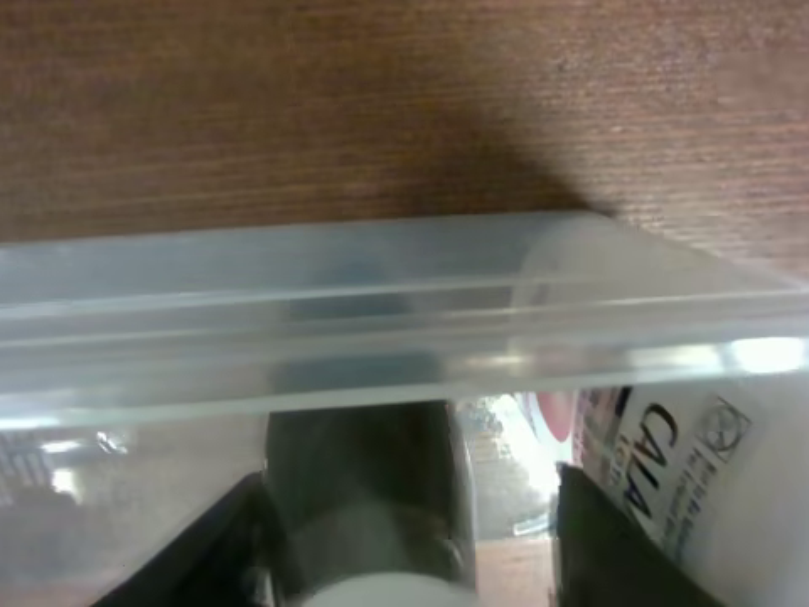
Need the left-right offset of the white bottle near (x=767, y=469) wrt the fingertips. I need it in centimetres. 4.4 centimetres right.
